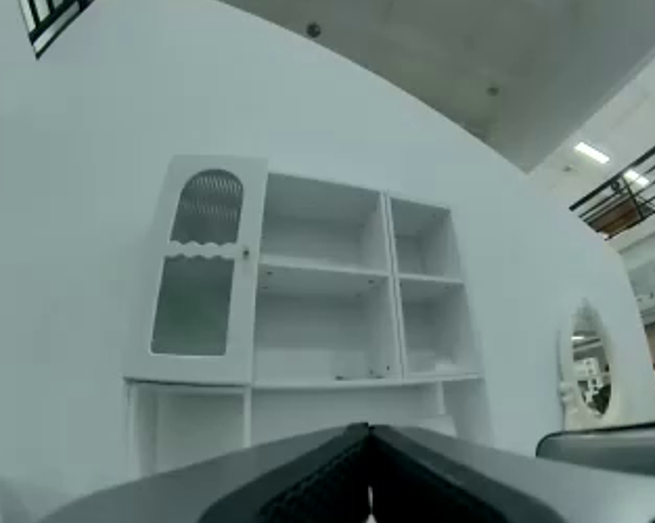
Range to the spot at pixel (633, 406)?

Approximately 130.0 centimetres.

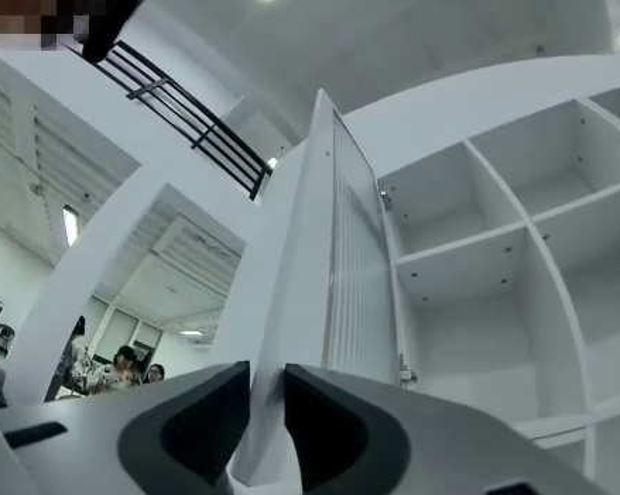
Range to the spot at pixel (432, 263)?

Approximately 40.3 centimetres.

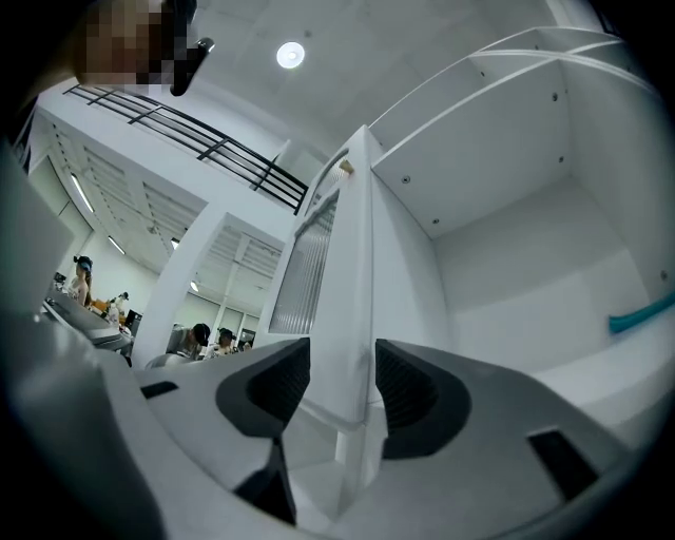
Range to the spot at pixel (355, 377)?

Approximately 9.5 centimetres.

